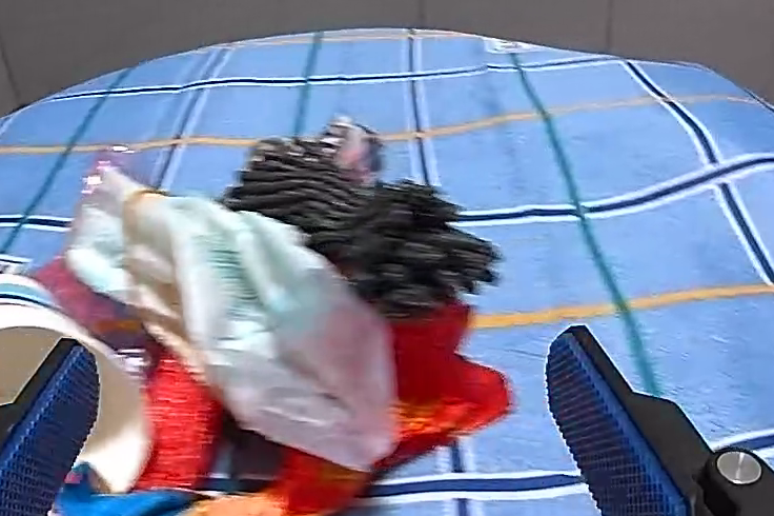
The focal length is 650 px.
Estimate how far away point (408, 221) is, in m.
0.178
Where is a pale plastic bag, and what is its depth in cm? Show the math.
Position in the image: (232, 292)
Opposite edges: (190, 368), (303, 242)
Size in the image = sqrt((303 - 190)^2 + (368 - 242)^2) = 169 px
Actual size ≈ 4.5 cm
Depth = focal length * actual size / size in the image = 650 * 4.5 / 169 = 17.3 cm
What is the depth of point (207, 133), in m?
0.424
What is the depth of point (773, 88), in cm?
125.0
